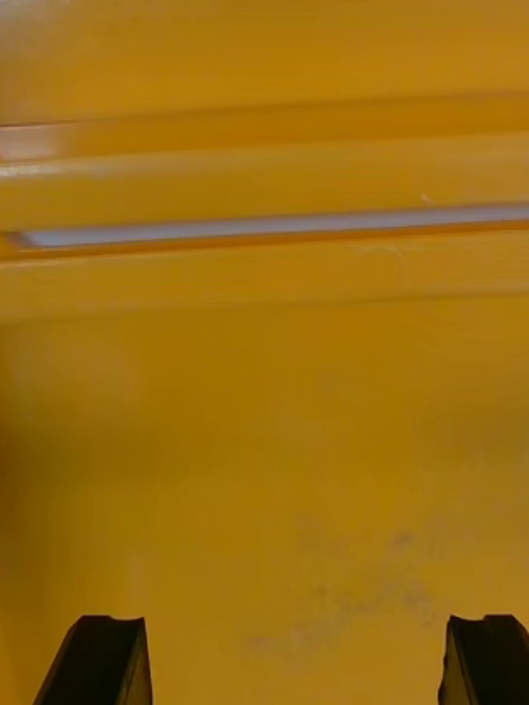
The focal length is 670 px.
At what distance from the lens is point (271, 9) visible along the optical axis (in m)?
0.183

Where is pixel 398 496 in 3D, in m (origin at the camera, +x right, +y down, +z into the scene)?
(0.048, 0.052, 0.243)

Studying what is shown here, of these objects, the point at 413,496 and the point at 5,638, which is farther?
the point at 5,638

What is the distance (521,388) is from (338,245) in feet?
0.370

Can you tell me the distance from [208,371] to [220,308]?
0.079 m

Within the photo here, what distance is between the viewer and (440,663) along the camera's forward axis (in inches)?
10.73

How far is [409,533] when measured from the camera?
0.249 m

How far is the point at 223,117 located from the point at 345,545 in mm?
159

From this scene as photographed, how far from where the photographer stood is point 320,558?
256 millimetres

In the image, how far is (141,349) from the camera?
226mm

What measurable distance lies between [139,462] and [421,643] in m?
0.134

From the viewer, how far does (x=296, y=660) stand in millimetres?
276

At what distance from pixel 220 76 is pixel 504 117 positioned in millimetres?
82

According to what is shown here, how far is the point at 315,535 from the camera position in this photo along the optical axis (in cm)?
25.2

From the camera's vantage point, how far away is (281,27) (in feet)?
0.606

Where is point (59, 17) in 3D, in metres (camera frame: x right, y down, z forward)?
(-0.059, -0.096, 0.188)

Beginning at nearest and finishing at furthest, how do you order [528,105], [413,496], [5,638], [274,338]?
[528,105], [274,338], [413,496], [5,638]

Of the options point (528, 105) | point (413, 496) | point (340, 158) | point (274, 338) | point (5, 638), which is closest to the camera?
point (340, 158)

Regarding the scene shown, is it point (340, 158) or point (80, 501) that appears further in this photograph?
point (80, 501)

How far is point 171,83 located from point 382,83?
0.203ft

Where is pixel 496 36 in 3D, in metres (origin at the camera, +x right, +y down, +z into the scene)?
(0.066, -0.090, 0.181)

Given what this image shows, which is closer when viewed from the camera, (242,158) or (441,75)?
(242,158)

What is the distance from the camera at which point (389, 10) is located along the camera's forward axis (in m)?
0.181
